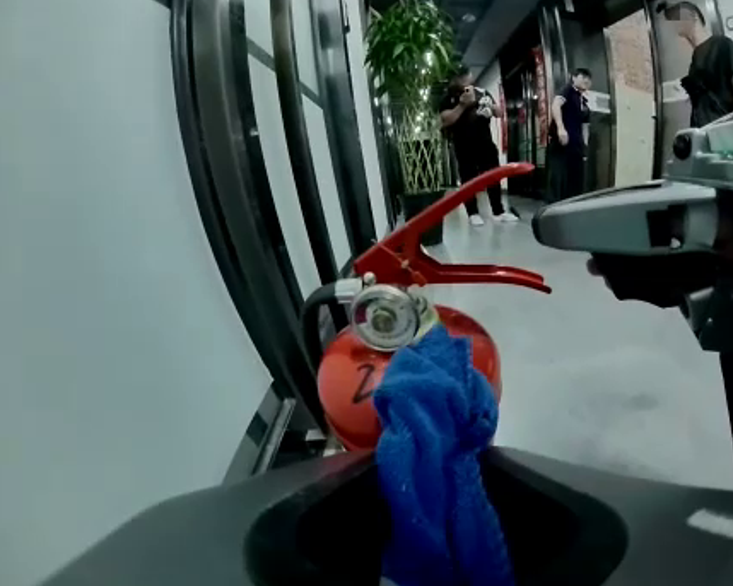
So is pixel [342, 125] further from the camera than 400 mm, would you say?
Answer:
yes
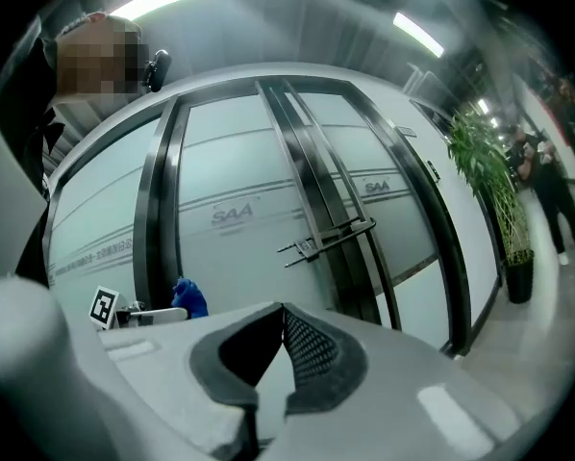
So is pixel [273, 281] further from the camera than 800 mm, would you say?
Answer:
no
